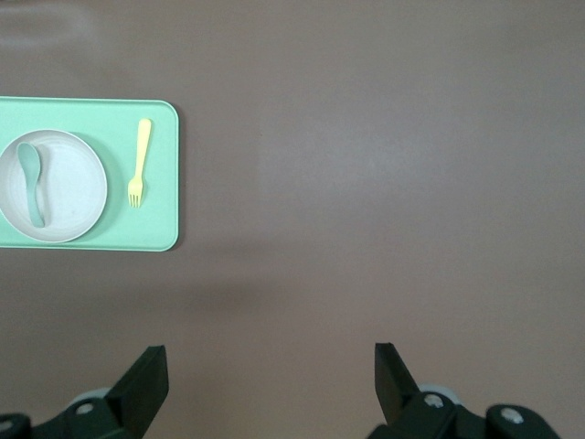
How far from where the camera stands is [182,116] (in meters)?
0.62

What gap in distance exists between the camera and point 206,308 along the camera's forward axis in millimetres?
650

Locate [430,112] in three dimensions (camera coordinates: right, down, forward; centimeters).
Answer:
(23.8, -19.0, 61.5)

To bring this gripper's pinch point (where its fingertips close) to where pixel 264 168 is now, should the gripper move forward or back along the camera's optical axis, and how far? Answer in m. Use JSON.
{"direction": "forward", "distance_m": 0.464}

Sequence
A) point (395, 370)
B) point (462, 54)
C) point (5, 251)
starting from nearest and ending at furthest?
1. point (395, 370)
2. point (462, 54)
3. point (5, 251)

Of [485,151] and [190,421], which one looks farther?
[190,421]

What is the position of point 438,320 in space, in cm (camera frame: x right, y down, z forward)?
(26.3, 18.3, 64.6)

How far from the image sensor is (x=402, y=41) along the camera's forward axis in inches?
23.86

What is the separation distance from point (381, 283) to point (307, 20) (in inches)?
18.92

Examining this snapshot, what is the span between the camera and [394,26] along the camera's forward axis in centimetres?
60.4

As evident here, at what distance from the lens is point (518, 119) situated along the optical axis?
61.4 centimetres

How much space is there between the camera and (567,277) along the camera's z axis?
63.6 centimetres

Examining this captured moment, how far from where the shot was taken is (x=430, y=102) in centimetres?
61.4

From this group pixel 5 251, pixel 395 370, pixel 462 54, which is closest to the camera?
pixel 395 370

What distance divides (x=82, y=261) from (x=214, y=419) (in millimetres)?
386

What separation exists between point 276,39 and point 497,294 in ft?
1.97

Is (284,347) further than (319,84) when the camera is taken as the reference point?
Yes

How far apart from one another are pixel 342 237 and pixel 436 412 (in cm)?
54.0

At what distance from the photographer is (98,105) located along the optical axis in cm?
62.0

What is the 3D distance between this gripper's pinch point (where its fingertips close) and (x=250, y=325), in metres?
0.51

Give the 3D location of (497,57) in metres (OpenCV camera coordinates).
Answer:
(0.351, -0.283, 0.606)

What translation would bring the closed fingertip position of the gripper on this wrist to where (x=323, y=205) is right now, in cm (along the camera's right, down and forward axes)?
(6.1, -8.8, 46.8)

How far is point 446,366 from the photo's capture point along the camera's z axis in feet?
2.14

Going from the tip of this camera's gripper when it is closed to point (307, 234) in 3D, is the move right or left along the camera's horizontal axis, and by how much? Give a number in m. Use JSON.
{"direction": "right", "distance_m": 0.034}

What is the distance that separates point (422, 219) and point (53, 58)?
2.338 feet

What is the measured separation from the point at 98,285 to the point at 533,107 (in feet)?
2.77

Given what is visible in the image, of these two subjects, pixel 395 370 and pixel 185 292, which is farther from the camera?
pixel 185 292
